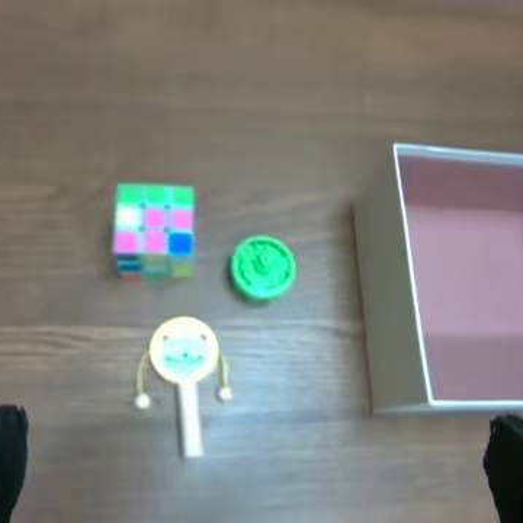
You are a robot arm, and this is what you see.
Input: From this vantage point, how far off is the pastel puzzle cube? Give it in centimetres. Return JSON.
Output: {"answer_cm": 35}
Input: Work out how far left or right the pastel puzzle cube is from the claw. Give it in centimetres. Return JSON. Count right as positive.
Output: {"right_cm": -8}
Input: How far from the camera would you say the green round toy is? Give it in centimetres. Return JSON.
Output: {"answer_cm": 38}
